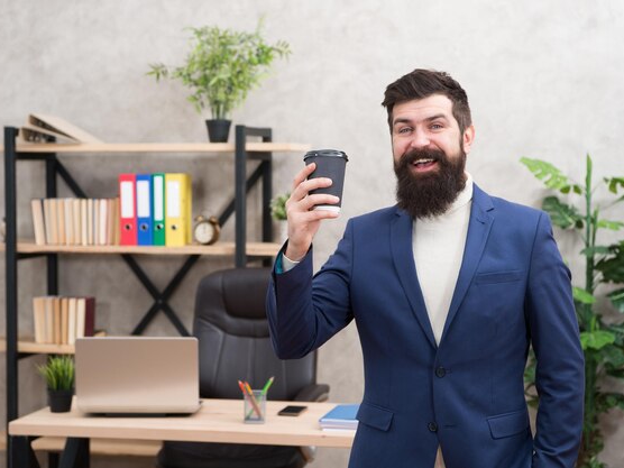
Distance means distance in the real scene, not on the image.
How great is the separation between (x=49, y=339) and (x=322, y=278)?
2.59 meters

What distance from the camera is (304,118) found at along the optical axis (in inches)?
163

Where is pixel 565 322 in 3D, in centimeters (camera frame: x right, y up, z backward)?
(47, -16, -170)

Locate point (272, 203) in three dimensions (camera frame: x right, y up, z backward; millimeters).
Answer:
(-176, 134, -4049)

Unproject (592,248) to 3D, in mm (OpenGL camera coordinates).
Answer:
(1112, -58, -3655)

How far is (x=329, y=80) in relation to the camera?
4122 millimetres

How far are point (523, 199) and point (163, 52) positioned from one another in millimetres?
1775

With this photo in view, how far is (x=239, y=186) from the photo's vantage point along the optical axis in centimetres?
390

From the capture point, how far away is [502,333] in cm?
169

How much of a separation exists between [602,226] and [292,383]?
1.38 m

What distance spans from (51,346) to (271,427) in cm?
172

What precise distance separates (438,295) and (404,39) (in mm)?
2508

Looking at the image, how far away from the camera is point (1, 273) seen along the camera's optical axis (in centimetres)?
447

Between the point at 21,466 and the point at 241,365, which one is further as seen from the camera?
the point at 241,365

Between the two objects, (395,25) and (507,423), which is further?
(395,25)

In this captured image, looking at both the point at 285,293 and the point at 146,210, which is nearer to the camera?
the point at 285,293

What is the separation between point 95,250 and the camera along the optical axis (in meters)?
3.99

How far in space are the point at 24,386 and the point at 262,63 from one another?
1976 millimetres

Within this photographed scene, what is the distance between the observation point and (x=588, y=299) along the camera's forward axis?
11.7 feet

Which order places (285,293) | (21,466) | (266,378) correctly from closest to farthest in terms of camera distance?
(285,293) → (21,466) → (266,378)

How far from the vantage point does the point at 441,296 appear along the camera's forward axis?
1.73 metres

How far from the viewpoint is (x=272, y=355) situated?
11.1 feet

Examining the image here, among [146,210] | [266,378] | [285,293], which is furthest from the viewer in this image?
[146,210]
